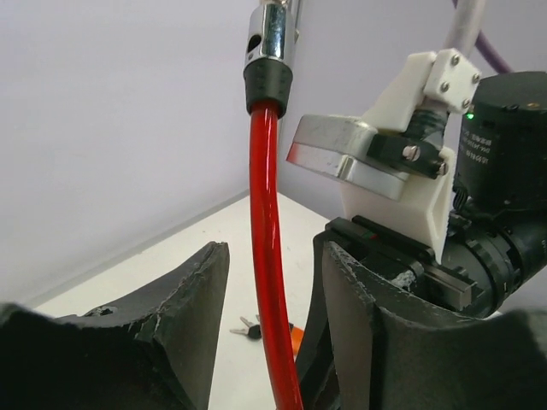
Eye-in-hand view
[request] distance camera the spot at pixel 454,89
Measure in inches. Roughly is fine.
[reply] 5 in
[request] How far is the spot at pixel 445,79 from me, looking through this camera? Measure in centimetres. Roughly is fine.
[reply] 11 cm
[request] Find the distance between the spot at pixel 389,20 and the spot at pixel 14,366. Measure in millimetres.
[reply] 751 mm
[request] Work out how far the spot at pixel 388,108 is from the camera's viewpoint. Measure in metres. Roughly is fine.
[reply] 0.12 m
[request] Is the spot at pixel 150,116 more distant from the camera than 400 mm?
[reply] yes
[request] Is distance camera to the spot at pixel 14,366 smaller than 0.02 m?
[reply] no
